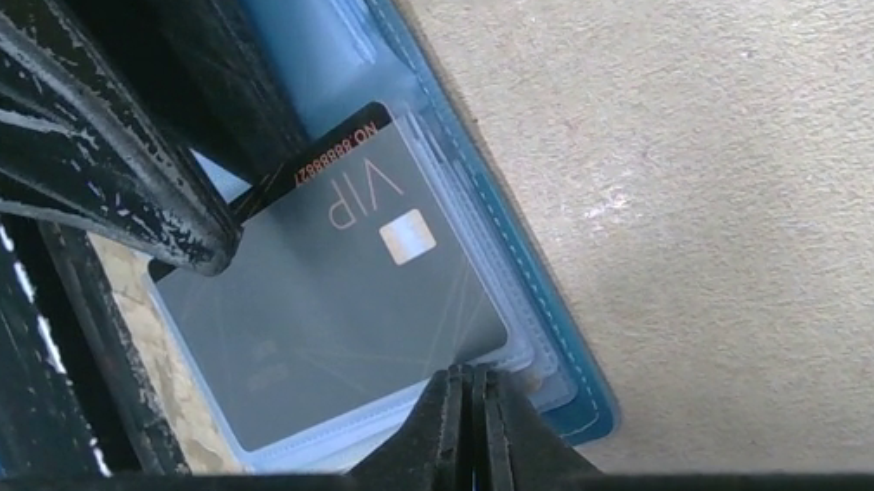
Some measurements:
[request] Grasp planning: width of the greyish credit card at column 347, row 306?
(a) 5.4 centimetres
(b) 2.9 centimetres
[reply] a
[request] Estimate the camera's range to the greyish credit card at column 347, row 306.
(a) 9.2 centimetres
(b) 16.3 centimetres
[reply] b
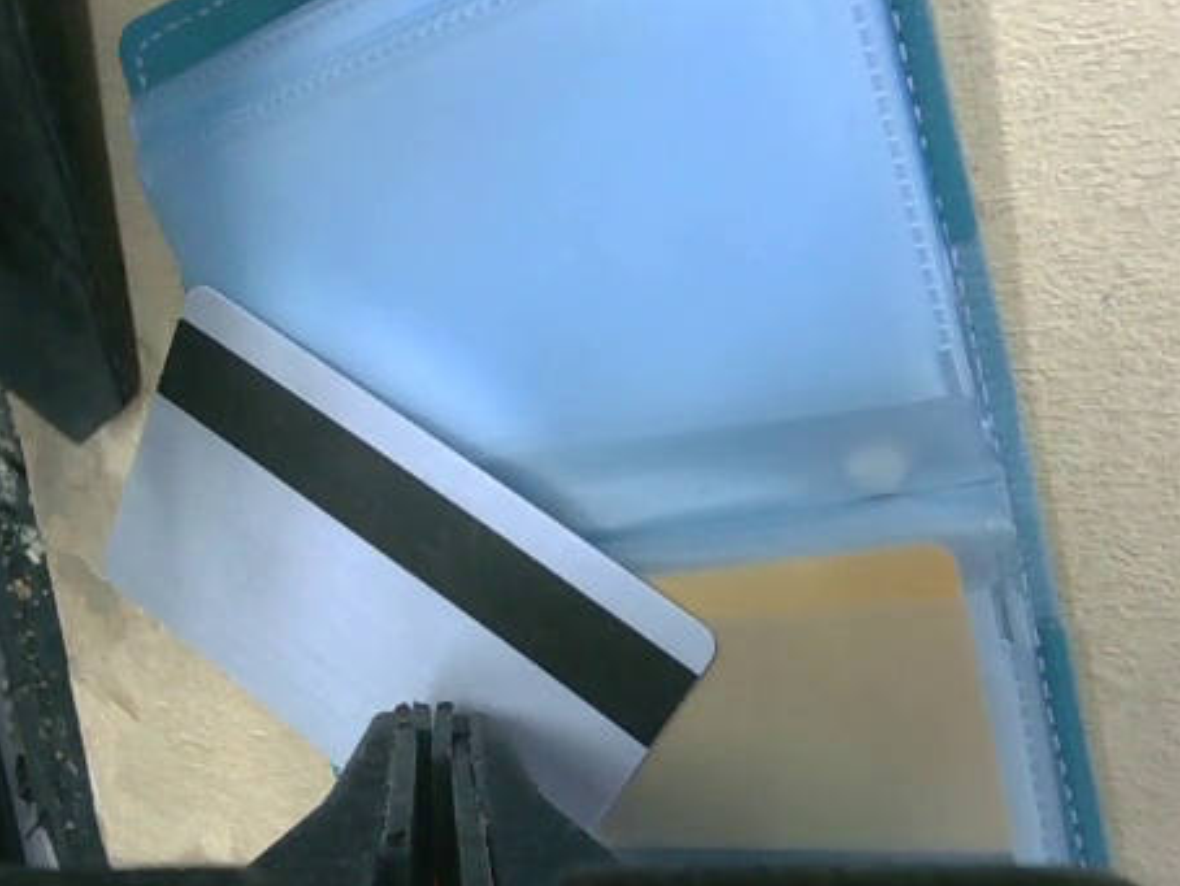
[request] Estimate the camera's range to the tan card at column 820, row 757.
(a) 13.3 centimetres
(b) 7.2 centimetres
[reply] a
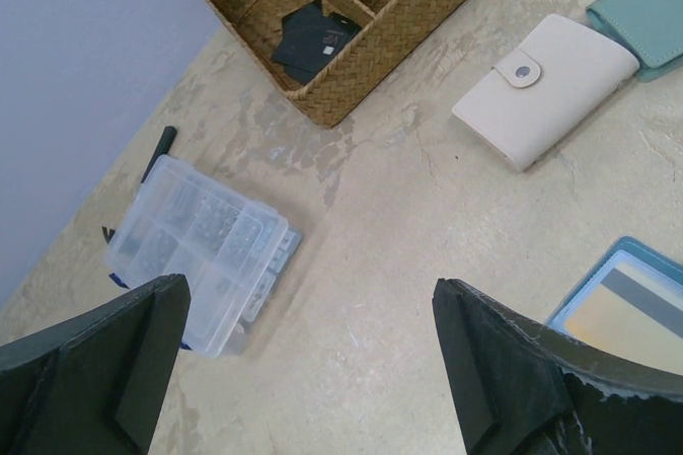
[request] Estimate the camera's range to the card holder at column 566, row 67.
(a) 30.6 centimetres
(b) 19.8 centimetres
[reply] a
